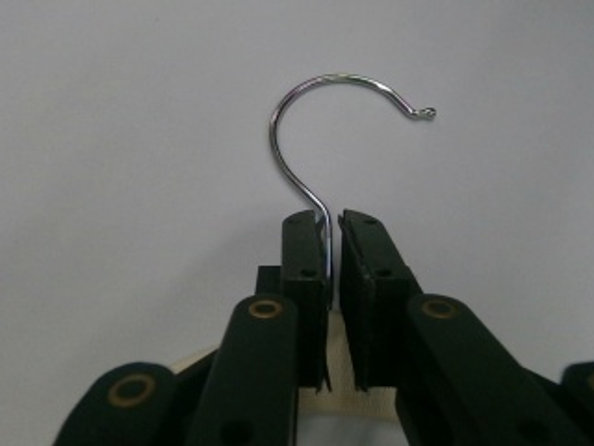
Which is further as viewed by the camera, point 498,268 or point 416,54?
point 416,54

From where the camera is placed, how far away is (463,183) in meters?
0.123

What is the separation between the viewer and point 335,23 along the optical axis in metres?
0.143

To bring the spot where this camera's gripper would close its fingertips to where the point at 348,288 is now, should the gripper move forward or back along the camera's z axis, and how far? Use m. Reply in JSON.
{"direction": "back", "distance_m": 0.027}

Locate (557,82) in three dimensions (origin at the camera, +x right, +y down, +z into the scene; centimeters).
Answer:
(9.0, -4.9, 14.0)

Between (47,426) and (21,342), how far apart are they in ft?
0.070

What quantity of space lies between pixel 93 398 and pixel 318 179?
84mm

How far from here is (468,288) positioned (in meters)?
0.112

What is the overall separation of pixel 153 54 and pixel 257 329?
0.110 meters

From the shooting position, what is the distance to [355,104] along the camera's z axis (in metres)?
0.131

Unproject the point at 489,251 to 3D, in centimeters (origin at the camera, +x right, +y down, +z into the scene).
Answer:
(5.5, 0.8, 11.6)

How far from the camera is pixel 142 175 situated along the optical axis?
11.7cm

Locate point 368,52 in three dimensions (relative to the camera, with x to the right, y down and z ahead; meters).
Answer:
(0.025, -0.059, 0.139)

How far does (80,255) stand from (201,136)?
49mm

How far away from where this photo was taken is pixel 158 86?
0.421 ft

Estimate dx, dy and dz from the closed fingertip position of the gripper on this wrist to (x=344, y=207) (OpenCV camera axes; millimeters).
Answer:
(6, -11, 5)

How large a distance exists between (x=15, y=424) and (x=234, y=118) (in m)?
0.099

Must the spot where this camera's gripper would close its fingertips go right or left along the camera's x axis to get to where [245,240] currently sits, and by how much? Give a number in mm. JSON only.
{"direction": "left", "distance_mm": 22}

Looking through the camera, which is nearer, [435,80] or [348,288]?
[348,288]

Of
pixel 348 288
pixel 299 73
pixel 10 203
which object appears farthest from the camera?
pixel 299 73

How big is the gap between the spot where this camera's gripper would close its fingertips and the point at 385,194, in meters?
0.025

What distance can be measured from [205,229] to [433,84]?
3.54 inches

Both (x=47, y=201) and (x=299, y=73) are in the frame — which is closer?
(x=47, y=201)

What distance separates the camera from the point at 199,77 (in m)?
0.131

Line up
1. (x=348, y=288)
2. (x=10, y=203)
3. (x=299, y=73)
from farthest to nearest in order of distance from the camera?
(x=299, y=73), (x=10, y=203), (x=348, y=288)

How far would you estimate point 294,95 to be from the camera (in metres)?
0.131

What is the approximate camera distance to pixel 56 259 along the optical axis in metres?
0.106
